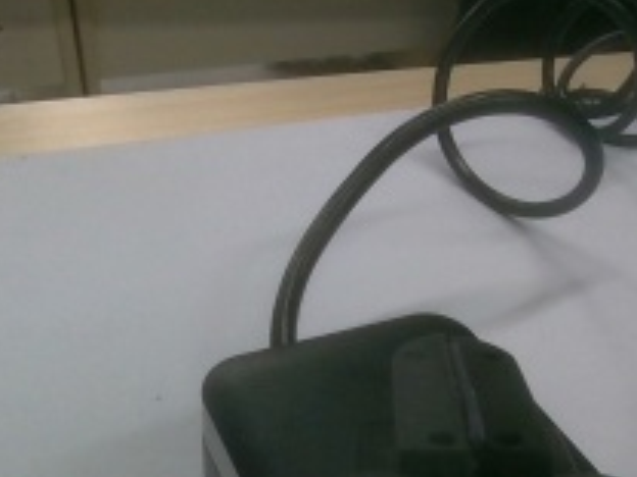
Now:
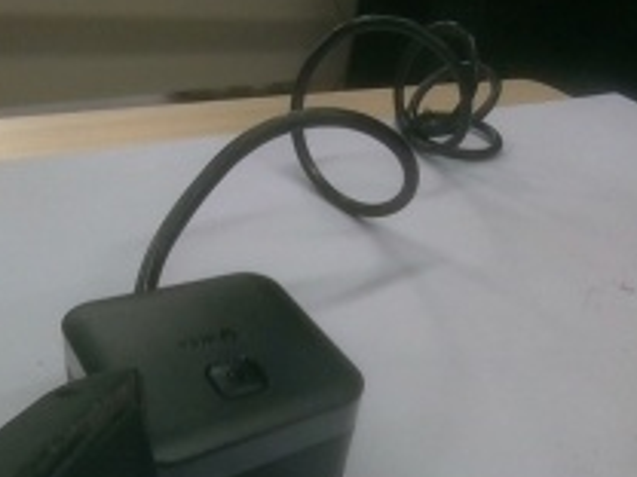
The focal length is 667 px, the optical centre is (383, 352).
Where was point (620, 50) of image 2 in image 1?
out of view
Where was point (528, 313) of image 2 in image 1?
out of view
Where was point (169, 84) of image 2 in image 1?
[272, 54]
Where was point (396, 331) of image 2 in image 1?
[570, 367]
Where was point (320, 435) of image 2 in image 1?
out of view
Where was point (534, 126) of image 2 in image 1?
out of view
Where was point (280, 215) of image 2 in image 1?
[421, 213]
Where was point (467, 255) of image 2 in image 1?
out of view
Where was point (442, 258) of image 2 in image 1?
[613, 270]
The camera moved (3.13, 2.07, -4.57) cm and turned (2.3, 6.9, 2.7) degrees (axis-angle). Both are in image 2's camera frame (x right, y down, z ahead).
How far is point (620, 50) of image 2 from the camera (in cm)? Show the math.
Match in image 1: out of view, so can't triangulate
Depth by eye ≈ 101.3 cm
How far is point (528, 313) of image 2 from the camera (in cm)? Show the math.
Match in image 1: out of view, so can't triangulate
Depth by eye ≈ 31.4 cm
